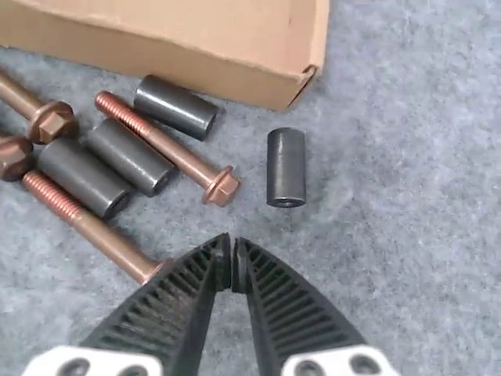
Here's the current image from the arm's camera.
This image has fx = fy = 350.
width across the lone sleeve - 1.8 cm.
the lone sleeve overall length - 3.7 cm.
